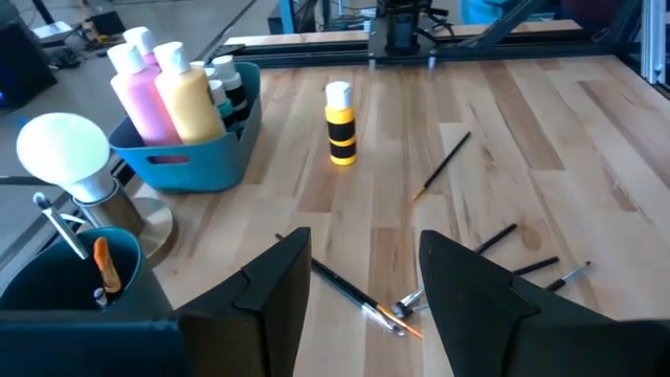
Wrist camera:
If both were identical tools, which would look smaller to this wrist camera, the yellow bottle at [182, 84] or the dark cup? -> The yellow bottle.
When pixel columns are numbered from the left, which object has the smaller column index, the yellow bottle at [182, 84] or the dark cup? -> The dark cup.
Suppose the dark cup were placed in the yellow bottle at [182, 84]'s spot. Would it appear larger in the camera image than it does now? -> No.
If the dark cup drifted to the right in the image and the yellow bottle at [182, 84] didn't move, would the two get closer horizontally? -> Yes.
